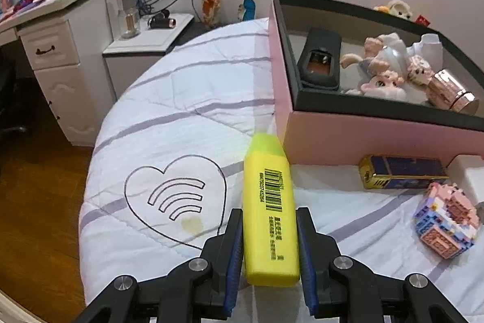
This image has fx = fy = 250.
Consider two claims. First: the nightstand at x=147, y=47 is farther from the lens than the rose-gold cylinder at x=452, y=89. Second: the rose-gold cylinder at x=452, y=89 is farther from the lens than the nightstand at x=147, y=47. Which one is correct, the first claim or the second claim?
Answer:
the first claim
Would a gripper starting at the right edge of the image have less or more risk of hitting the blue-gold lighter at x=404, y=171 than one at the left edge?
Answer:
more
